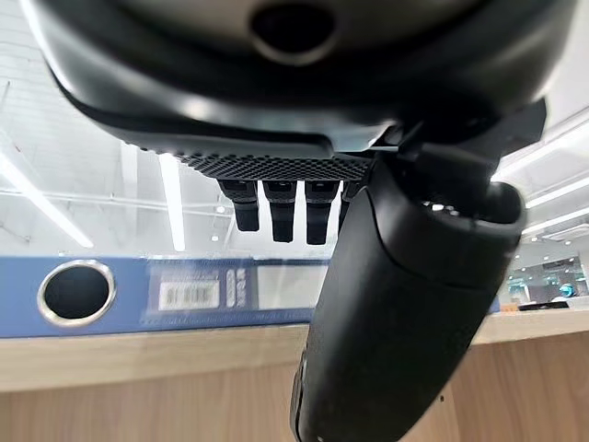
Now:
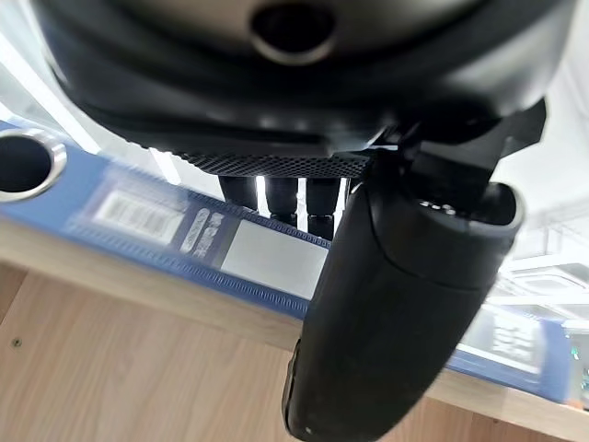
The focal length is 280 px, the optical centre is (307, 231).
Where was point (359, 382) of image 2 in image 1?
on the gripper
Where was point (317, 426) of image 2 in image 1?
on the gripper
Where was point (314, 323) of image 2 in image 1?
on the gripper
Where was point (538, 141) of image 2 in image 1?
on the gripper
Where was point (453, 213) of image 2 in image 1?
on the gripper
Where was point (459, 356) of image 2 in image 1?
hidden
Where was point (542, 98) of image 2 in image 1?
on the gripper
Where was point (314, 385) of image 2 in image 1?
on the gripper
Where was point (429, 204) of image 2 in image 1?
on the gripper
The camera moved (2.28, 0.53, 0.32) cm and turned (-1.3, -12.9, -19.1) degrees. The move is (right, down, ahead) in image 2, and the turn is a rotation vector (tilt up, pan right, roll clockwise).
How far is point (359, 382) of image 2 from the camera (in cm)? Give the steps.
In image 1: it moves with the camera, so can't triangulate
Depth by eye ≈ 7.2 cm
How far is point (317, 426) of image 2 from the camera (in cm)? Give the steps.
In image 1: it moves with the camera, so can't triangulate
Depth by eye ≈ 8.6 cm
